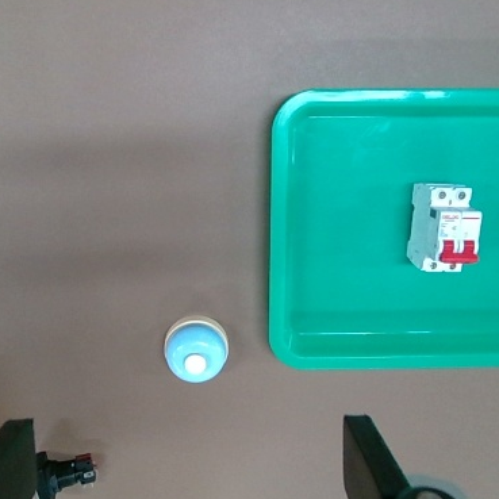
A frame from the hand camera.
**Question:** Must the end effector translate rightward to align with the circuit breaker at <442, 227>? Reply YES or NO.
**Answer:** YES

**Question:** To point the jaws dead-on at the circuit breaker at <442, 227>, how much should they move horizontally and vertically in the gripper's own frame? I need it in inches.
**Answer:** right 7.8 in, up 1.4 in

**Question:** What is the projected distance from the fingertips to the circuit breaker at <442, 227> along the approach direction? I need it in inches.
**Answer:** about 11.0 in

